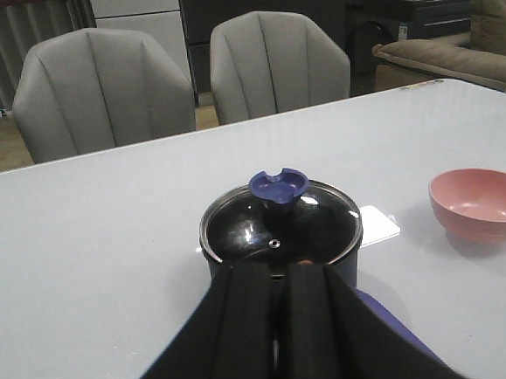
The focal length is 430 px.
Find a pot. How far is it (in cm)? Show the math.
Pixel: (284, 218)
Edge pixels: (202, 220), (362, 230)
Size in pixels = sqrt((362 - 202)^2 + (230 - 220)^2) = 160 px
Actual size: about 16.8 cm
Distance from the camera = focal length * actual size / size in pixels = 430 * 16.8 / 160 = 45.1 cm
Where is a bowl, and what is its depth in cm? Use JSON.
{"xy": [486, 205], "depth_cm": 59.7}
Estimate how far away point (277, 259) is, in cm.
39.1
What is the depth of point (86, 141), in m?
1.285
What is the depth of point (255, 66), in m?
1.408
